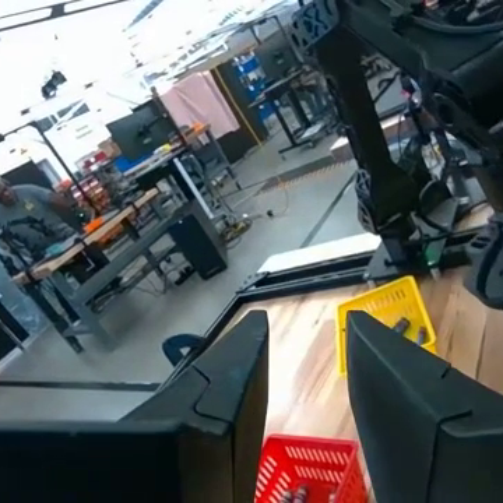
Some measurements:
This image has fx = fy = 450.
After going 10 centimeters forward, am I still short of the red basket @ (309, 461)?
Yes

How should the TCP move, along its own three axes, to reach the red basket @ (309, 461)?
Right: 2.9 centimeters, down: 29.6 centimeters and forward: 26.1 centimeters

